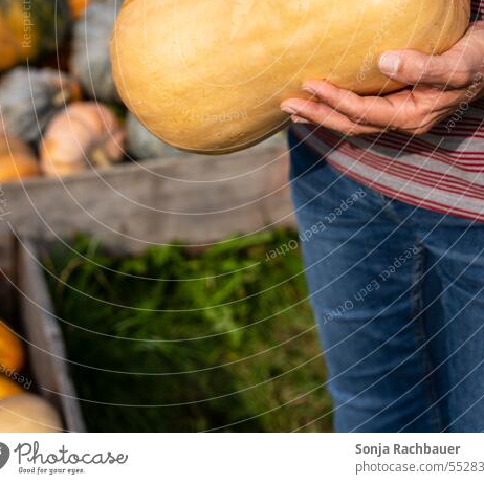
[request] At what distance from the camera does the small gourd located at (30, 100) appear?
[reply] About 2.07m.
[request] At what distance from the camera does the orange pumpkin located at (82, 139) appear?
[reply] About 2.06m.
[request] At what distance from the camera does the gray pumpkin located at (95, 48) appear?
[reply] About 2.16m.
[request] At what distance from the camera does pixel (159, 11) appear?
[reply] About 1.38m.
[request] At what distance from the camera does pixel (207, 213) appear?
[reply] About 2.08m.
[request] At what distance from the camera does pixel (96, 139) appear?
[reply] About 2.07m.
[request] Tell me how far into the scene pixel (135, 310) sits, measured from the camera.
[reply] About 2.05m from the camera.
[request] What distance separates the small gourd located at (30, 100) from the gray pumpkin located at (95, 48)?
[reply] They're about 0.15m apart.
